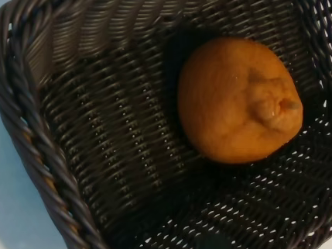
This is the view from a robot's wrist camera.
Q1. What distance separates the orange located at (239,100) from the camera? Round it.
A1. 29 centimetres

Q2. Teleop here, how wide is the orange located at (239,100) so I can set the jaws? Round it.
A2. 9 centimetres

